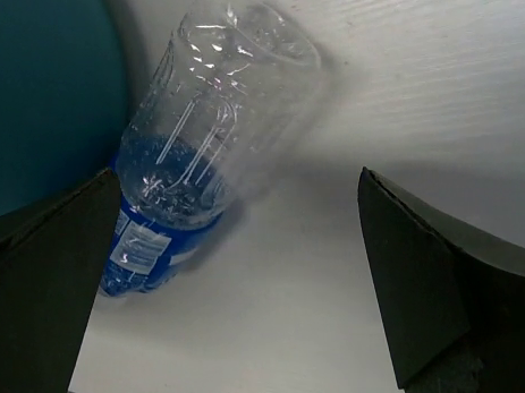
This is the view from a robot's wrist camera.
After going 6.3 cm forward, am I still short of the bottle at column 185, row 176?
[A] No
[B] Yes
A

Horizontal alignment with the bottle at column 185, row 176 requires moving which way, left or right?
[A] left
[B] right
A

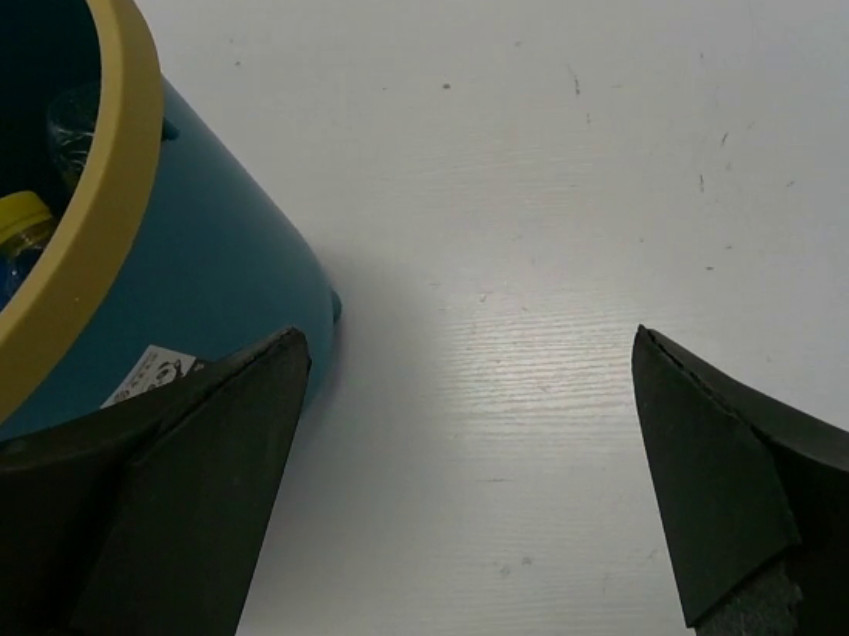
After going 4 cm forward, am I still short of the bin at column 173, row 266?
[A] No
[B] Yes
B

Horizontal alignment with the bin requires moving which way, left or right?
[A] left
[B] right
A

